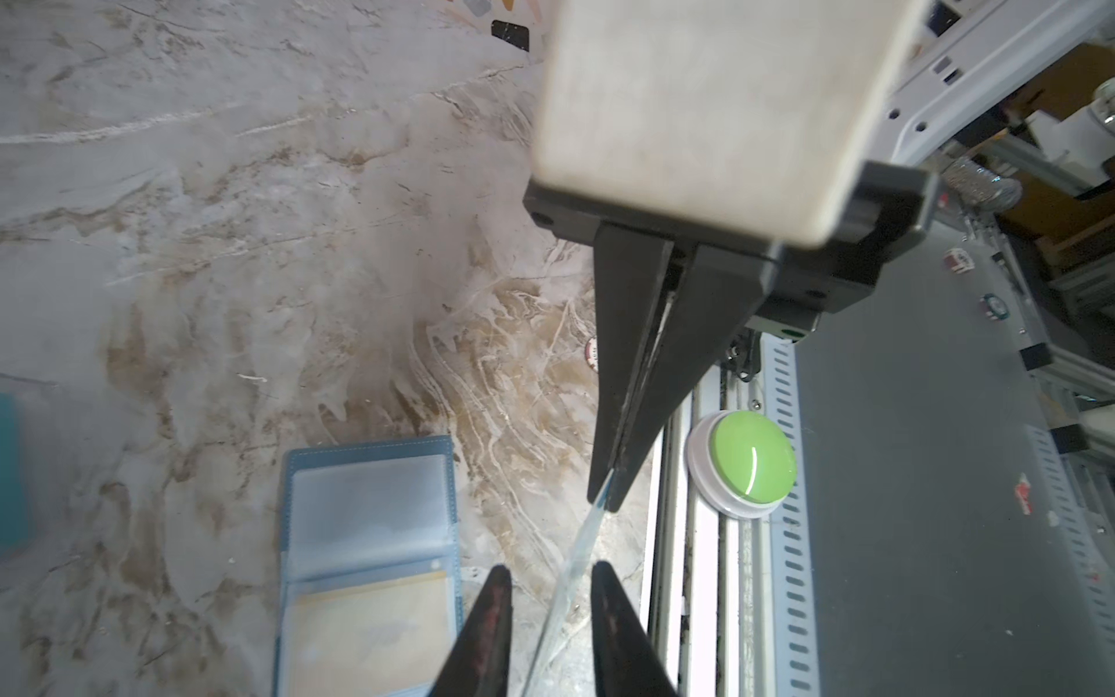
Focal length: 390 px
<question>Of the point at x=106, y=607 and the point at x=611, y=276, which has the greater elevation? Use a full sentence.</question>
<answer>The one that's higher is the point at x=611, y=276.</answer>
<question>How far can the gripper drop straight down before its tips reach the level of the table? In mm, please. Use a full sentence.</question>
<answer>The fingertips are 195 mm off the table.</answer>
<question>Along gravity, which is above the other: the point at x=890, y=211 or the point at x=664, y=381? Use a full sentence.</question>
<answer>The one that's higher is the point at x=890, y=211.</answer>
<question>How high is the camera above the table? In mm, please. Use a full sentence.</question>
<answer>The lens's height over the table is 298 mm.</answer>
